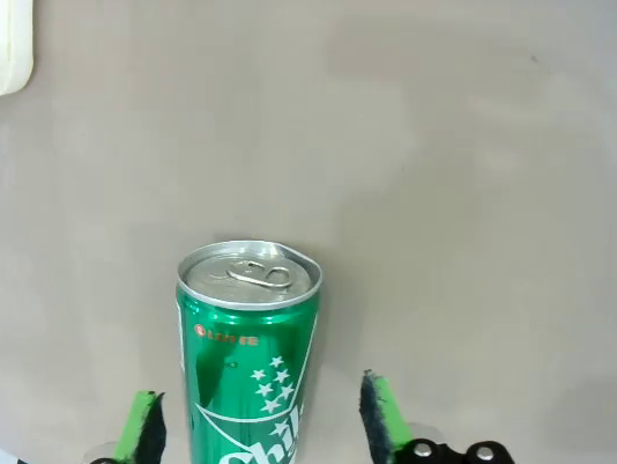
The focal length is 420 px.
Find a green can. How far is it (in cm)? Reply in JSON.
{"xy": [248, 294], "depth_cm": 14.2}
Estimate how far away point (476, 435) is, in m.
0.189
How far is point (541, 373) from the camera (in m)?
0.164
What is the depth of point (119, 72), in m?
0.156
